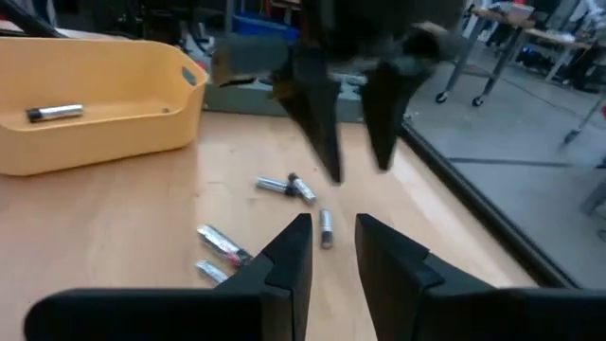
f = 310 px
### Looking at this photo's reflection in a mirror, which side of the picture is the yellow bin at [135, 81] on, right or left?
Right.

### If the yellow bin at [135, 81] slid sideways at a constant speed, which way, left or right, would get it out of the photo later?
Right.

